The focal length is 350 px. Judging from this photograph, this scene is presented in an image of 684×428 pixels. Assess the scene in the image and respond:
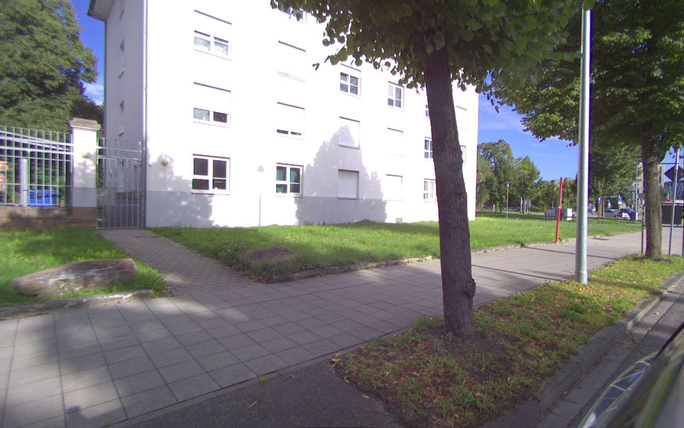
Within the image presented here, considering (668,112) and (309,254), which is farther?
(668,112)

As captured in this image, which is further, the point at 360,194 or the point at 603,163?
the point at 603,163

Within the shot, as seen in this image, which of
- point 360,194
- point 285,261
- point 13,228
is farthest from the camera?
point 360,194

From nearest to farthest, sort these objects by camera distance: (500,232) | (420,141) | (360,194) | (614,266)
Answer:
(614,266)
(500,232)
(360,194)
(420,141)

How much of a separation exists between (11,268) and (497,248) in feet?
37.6

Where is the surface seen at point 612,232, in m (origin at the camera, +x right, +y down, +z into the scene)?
(15.21, 1.17, 19.56)

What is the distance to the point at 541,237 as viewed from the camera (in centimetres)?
1373

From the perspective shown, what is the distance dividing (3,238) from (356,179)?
14.5 m

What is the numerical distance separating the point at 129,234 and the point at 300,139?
857 centimetres

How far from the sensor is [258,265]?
6508 mm

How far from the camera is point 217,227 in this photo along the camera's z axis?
14.4m

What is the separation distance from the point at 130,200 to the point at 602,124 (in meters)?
17.0

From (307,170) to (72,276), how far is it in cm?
1326

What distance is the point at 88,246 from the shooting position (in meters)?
7.19

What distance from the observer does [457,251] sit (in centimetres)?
959

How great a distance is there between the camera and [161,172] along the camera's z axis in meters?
13.1

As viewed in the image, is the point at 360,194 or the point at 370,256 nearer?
the point at 370,256

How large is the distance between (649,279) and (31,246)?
1304cm

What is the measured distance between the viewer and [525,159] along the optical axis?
6794 cm

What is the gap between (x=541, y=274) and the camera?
291 inches

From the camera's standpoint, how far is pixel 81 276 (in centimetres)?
463

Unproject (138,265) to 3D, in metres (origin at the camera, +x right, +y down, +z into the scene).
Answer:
(-3.29, 0.88, 5.83)

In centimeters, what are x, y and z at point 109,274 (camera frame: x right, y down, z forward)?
(-312, 85, 485)
